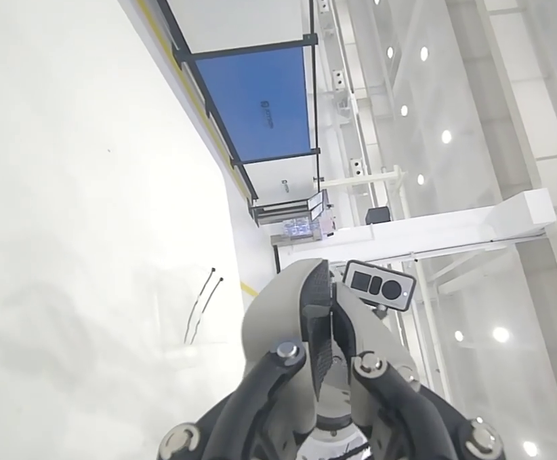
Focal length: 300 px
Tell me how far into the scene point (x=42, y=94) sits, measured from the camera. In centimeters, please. 25.5 centimeters
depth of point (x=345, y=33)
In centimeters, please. 450.7 centimeters
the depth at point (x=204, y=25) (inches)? 67.7 inches
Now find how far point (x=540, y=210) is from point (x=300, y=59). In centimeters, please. 256.1 centimeters
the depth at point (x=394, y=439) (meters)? 0.066 meters
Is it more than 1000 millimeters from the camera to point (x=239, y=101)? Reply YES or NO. YES
